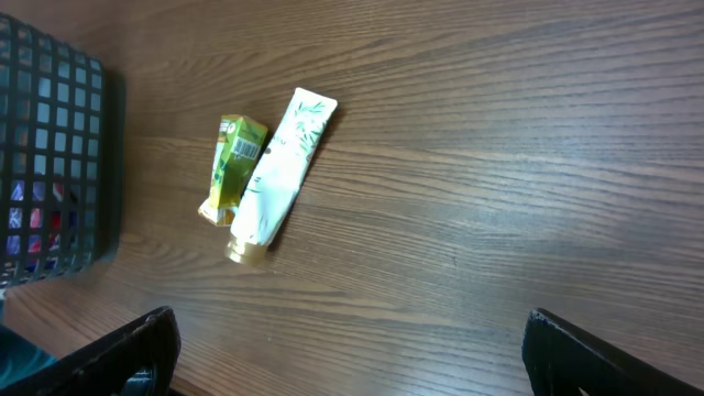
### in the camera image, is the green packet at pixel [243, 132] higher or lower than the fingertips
higher

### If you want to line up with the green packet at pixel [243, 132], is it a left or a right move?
left

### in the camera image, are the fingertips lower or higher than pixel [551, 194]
lower

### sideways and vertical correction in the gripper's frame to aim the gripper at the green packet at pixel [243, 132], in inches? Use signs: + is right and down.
-5.0, 1.4

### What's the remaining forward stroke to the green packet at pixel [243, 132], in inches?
13.4

